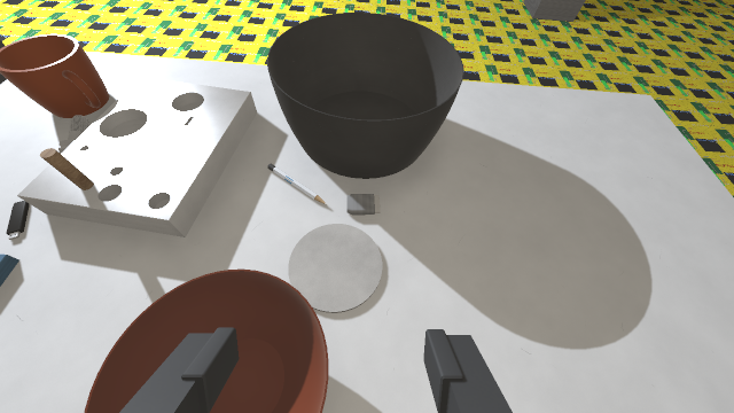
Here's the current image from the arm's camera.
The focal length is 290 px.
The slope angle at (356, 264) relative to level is 0°.
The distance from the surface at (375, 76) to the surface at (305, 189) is 23.3 cm.
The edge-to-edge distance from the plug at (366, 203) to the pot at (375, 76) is 2.6 cm.
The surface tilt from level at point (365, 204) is 2°.
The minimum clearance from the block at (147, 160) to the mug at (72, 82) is 2.7 cm.
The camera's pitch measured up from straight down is 34°.
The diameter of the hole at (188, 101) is 4.0 cm.
